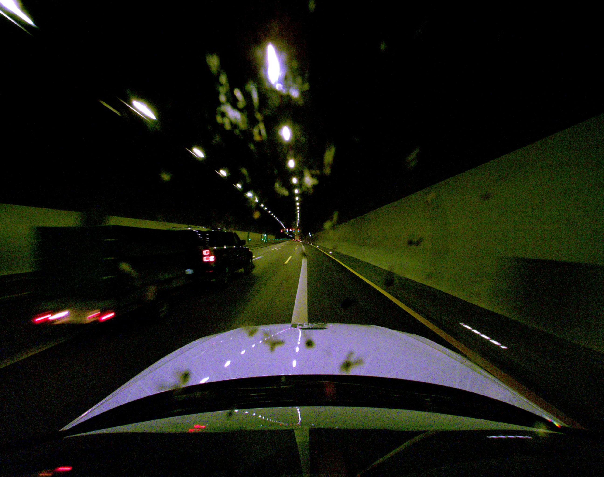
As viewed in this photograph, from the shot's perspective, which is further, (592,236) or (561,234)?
(561,234)

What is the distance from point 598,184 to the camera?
2983 millimetres

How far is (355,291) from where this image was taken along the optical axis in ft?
20.6

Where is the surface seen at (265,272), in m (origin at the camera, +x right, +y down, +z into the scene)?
(-1.82, 1.58, 10.22)

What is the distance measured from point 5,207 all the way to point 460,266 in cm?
1714

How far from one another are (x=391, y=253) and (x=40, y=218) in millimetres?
16798

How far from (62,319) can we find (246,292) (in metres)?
3.99

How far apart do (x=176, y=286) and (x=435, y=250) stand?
7252 millimetres

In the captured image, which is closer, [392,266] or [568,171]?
[568,171]

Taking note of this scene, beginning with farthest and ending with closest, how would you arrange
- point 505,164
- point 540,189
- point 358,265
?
point 358,265 → point 505,164 → point 540,189

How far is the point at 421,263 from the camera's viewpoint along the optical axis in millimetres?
7644

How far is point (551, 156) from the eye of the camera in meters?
3.44

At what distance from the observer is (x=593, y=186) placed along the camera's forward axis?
3035 mm

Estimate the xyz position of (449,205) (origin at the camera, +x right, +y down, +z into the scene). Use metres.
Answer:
(3.85, -0.84, 6.07)

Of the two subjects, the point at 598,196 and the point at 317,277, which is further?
the point at 317,277

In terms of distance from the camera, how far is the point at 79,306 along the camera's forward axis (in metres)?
2.91

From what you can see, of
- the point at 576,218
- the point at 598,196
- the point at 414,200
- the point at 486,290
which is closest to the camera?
the point at 598,196

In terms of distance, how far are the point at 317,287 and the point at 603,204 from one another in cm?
567

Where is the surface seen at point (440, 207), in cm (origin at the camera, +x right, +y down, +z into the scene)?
(385, -83, 647)

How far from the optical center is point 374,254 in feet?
42.0

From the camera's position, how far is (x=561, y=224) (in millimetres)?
3473

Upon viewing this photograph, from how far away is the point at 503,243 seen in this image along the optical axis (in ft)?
14.8

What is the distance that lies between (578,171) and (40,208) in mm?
18120
